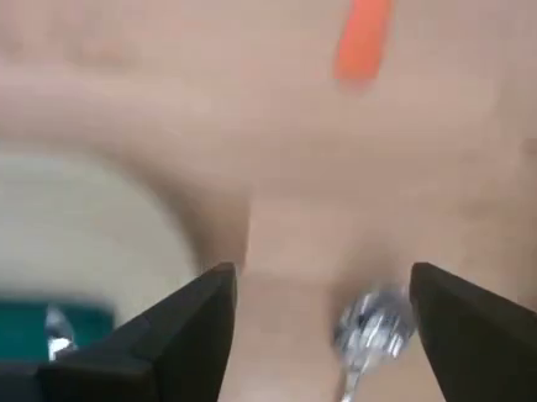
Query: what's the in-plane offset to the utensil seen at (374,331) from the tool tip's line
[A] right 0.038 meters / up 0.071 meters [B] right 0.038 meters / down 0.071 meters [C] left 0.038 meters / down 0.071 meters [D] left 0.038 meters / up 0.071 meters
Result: B
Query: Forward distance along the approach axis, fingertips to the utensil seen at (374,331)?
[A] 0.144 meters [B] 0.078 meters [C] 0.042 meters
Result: B
